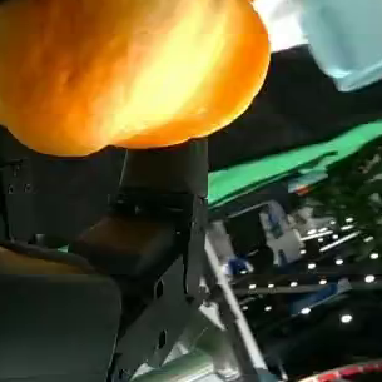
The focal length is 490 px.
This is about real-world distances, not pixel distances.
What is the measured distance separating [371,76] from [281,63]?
1.472 ft

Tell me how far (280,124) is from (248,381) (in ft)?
1.417

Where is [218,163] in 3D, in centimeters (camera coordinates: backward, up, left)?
(-85.4, 4.8, -4.5)

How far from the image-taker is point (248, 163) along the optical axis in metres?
0.875

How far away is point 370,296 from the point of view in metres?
4.842

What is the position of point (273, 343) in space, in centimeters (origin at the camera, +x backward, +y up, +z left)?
(-519.4, -153.6, -81.4)

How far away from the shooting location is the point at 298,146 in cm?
89.2

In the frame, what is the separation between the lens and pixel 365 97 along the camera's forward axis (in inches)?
36.08

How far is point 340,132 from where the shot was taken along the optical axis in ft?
3.004

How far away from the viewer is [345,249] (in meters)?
4.354

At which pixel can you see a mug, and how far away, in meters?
(359, 23), 0.417 meters

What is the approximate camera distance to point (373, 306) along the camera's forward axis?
4824 mm

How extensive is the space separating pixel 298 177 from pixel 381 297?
3.785 metres

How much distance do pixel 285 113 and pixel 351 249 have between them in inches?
144.46

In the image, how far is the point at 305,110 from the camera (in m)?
0.894
